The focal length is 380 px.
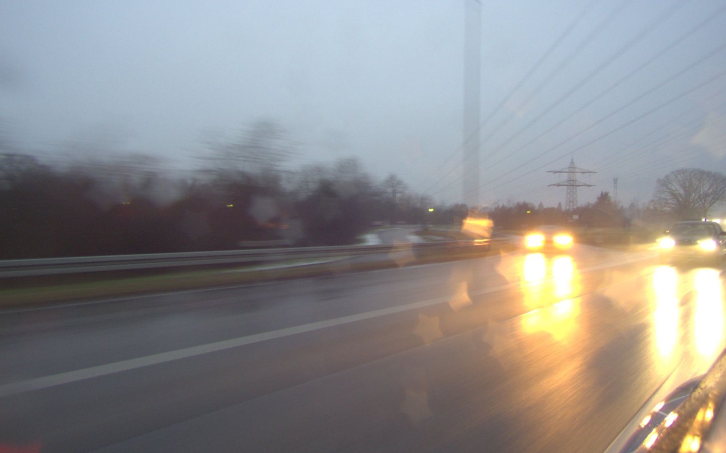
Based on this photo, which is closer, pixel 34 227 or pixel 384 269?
pixel 384 269

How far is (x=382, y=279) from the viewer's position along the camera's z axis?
9977 millimetres

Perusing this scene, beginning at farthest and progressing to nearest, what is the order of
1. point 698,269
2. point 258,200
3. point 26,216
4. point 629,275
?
point 258,200 > point 26,216 > point 698,269 > point 629,275

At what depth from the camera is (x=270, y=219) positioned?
22.4 metres

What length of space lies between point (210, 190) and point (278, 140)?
6040 millimetres

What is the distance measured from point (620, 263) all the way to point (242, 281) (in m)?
13.7

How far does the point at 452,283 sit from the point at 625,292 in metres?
3.68

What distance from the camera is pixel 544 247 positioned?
2115 cm

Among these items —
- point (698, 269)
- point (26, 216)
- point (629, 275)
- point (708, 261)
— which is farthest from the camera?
point (708, 261)

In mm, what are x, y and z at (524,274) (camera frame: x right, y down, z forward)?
(4609, 1338, 11071)

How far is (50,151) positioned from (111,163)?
5175 millimetres

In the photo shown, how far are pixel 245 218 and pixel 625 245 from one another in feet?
74.9

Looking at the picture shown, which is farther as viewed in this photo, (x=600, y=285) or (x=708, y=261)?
(x=708, y=261)

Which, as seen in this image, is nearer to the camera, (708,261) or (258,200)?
(708,261)

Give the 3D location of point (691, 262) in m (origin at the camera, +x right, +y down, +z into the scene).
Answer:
(12.57, 1.31, 14.86)

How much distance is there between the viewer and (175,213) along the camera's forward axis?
1914 centimetres

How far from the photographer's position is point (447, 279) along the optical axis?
10015mm

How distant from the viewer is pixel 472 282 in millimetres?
9586

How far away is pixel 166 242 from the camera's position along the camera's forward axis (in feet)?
54.1

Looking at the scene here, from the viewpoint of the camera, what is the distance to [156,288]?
817cm

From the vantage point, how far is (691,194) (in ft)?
49.2

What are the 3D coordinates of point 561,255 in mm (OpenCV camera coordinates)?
(9202, 1269, 17888)

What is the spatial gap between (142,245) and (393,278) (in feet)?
36.2
